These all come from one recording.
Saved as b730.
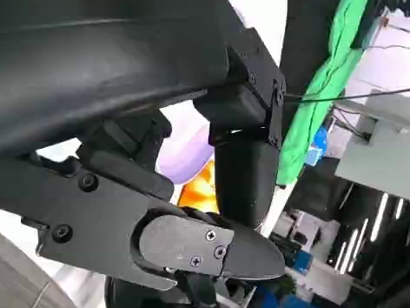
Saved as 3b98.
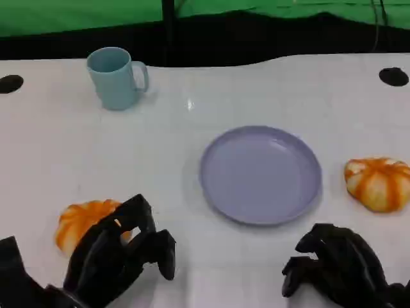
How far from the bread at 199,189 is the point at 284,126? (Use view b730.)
Around 40.8 cm, point to point.
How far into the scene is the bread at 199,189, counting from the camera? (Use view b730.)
The depth is 47.4 cm.
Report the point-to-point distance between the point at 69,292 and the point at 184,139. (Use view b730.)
They're about 20.3 cm apart.
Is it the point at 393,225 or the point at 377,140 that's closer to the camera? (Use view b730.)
The point at 377,140.
